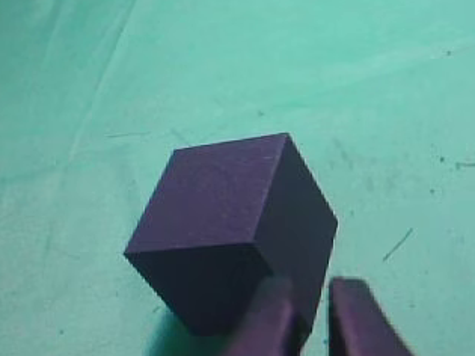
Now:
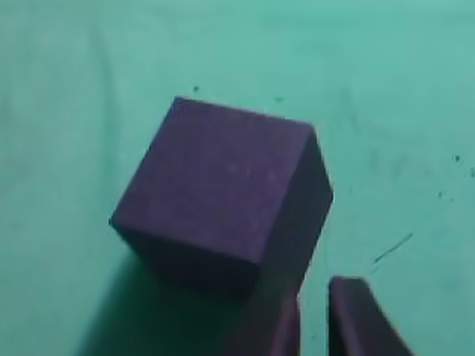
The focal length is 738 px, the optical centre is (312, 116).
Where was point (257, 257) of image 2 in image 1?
[251, 236]
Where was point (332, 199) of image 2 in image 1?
[337, 224]
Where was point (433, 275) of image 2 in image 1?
[438, 254]
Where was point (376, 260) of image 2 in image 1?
[384, 258]
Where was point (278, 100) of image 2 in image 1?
hidden
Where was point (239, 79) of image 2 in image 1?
hidden
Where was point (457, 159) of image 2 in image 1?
[442, 159]
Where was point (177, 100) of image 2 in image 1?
[174, 156]
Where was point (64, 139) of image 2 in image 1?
[99, 252]
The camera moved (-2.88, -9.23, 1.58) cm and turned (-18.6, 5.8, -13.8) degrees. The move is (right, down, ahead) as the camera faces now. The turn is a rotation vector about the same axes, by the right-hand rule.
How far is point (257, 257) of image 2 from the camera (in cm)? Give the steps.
Match in image 1: (251, 236)
Lens distortion: small
With the camera's turn undone = (251, 236) rotated by (18.6, -5.8, 13.8) degrees = (176, -31)
Shift in y = -31 - 257 = -288 px
Pixels from centre = -31 - 116 = -147 px
Depth = (focal length × move down - pixels from centre × move ahead) / shift = (738 × (-9.23) - (-147) × 1.58) / (-288) = (-6811.74 - (-232.26)) / (-288) = -6579.48 / (-288) = 22.8 cm
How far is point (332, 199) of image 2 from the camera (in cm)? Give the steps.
Match in image 1: (337, 224)
Lens distortion: small
With the camera's turn undone = (337, 224) rotated by (18.6, -5.8, 13.8) degrees = (265, -22)
Shift in y = -22 - 199 = -221 px
Pixels from centre = -22 - 116 = -138 px
Depth = (focal length × move down - pixels from centre × move ahead) / shift = (738 × (-9.23) - (-138) × 1.58) / (-221) = (-6811.74 - (-218.04)) / (-221) = -6593.7 / (-221) = 29.8 cm
